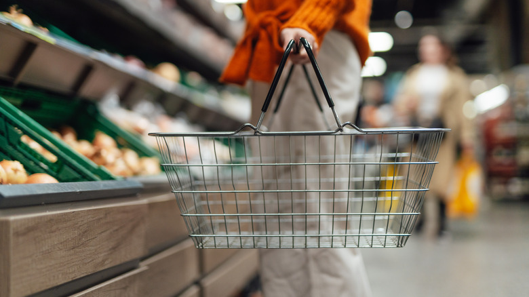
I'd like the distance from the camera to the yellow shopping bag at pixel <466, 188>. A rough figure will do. approx. 3.0 metres
